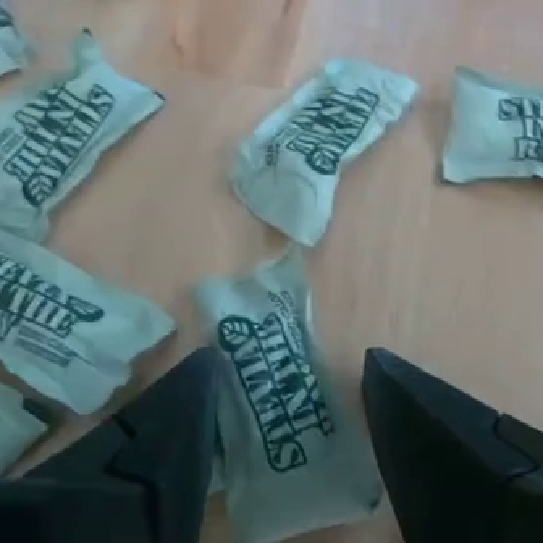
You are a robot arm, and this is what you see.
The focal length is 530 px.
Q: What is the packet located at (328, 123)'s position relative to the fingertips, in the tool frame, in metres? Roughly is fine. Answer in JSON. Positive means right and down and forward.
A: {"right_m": 0.01, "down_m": -0.05, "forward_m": 0.04}
